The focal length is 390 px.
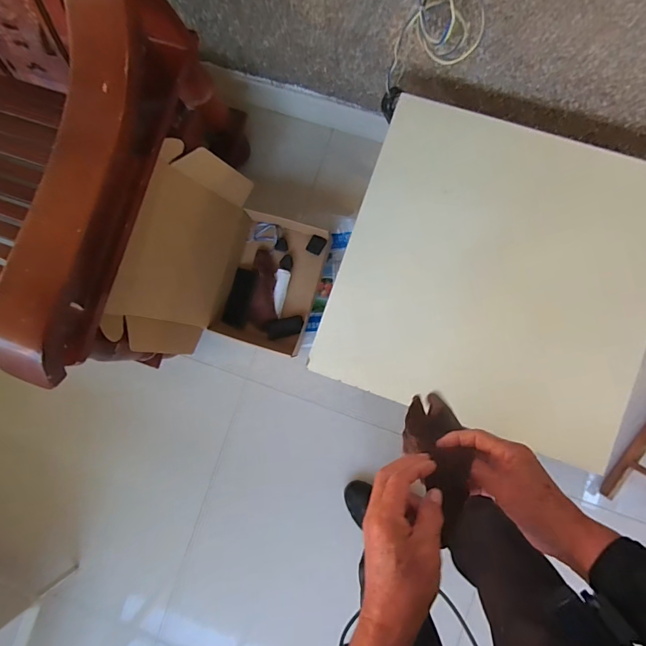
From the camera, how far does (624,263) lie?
0.737 meters

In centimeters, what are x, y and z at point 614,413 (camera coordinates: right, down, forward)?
(55.1, 17.0, 73.8)

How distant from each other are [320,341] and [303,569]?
875mm

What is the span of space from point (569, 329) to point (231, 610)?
1.202 metres

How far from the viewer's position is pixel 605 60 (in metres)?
0.673

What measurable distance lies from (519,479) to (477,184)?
22.95 inches

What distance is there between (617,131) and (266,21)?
2.572 ft

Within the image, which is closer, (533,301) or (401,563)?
(401,563)

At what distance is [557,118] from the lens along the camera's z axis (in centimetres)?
83.8

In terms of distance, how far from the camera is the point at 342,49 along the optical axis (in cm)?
85.5

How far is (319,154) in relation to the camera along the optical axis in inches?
46.66

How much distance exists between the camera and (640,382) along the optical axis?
3.468 ft

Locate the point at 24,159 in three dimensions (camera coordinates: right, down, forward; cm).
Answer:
(-75.7, -41.4, 98.8)

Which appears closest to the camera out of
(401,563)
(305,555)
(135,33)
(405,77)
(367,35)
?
(401,563)

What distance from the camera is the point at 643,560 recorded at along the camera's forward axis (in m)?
0.315

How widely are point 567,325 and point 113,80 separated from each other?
0.916 meters

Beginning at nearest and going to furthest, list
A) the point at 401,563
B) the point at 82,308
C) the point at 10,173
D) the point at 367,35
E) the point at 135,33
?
1. the point at 401,563
2. the point at 135,33
3. the point at 82,308
4. the point at 367,35
5. the point at 10,173

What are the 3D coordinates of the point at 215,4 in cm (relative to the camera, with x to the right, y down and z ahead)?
(-23.6, -69.7, 85.4)

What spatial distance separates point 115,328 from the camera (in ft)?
2.720

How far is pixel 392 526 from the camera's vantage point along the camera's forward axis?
0.345 metres

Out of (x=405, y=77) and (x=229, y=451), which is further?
(x=229, y=451)

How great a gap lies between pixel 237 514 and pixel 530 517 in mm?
1053
